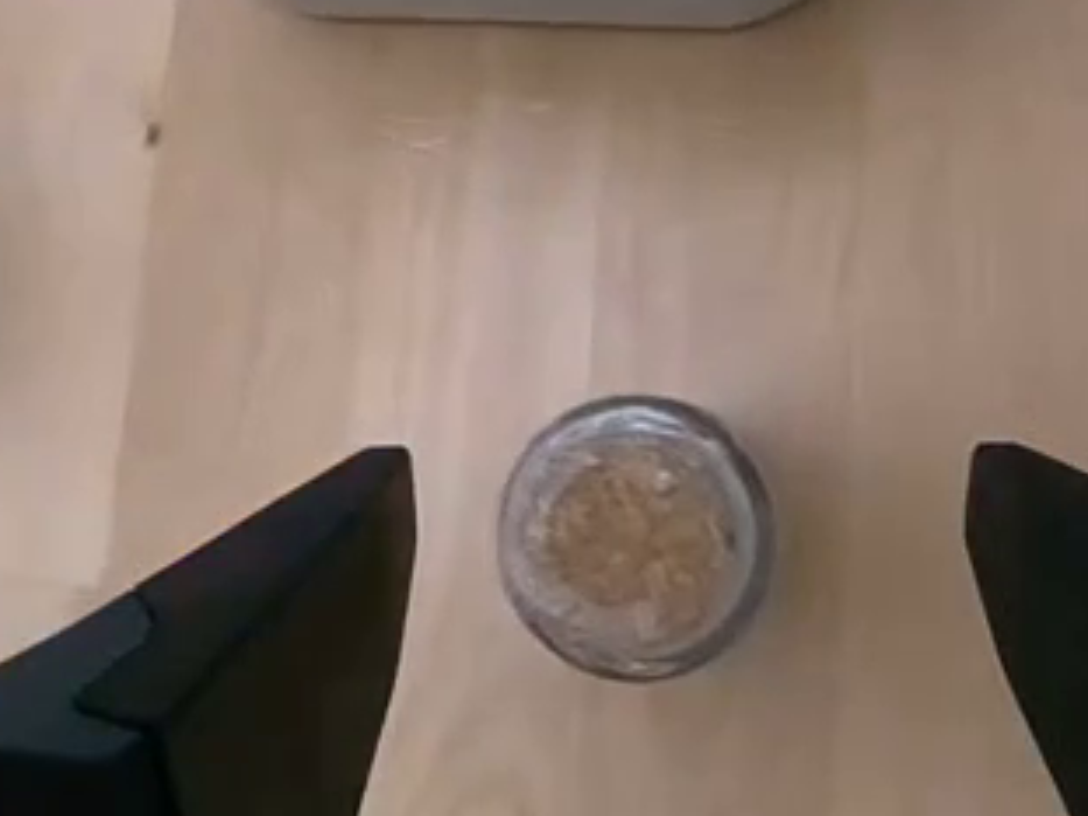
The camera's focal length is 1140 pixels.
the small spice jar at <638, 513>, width 3.7 centimeters
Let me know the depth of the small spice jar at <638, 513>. 14.7 centimeters
